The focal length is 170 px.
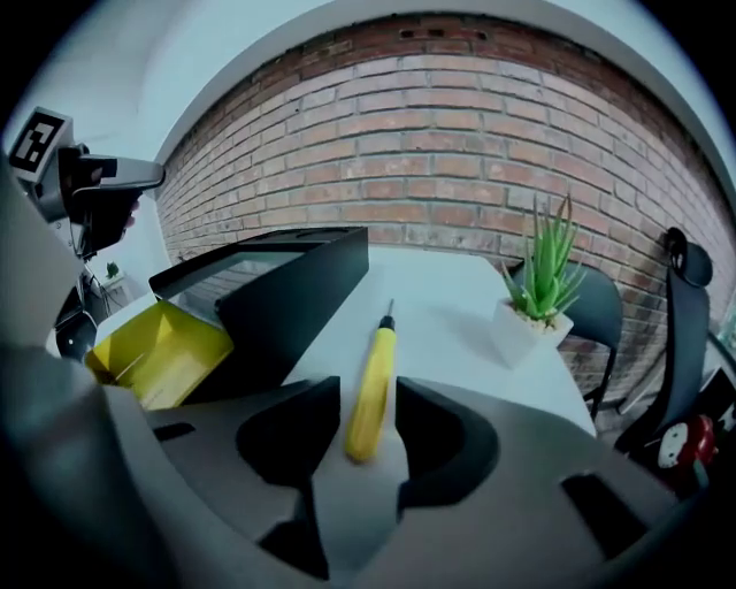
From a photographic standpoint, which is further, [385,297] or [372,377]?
[385,297]

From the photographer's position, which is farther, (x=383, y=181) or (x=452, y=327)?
(x=383, y=181)

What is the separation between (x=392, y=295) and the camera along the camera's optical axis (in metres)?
0.230

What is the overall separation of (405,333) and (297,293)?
0.105 m

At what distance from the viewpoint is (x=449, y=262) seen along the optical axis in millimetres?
346

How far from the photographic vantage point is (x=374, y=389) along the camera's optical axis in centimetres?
9.7

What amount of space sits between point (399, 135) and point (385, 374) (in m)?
0.483

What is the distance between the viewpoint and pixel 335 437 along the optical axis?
9.0 centimetres

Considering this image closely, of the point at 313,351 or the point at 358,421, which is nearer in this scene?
the point at 358,421

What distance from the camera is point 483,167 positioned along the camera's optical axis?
30.1 cm

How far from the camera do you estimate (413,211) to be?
40.0 cm

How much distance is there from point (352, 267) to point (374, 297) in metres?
0.050

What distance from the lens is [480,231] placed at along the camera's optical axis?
0.367m

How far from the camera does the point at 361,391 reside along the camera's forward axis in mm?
98

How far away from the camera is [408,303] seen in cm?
21.1

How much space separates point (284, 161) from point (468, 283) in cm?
60.4

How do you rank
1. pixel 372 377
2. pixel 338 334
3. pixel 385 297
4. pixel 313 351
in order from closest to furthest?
pixel 372 377, pixel 313 351, pixel 338 334, pixel 385 297

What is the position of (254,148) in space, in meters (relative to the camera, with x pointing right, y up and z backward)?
(-0.397, 0.500, -0.439)

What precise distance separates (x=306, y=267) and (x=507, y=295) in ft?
0.895

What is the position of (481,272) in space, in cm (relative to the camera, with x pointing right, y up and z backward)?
(21.7, 3.8, -29.9)

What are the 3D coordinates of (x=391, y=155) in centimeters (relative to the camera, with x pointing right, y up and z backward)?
(5.6, 32.9, -35.5)

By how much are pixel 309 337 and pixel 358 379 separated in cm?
5.9

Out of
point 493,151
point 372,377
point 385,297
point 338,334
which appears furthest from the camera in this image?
point 493,151
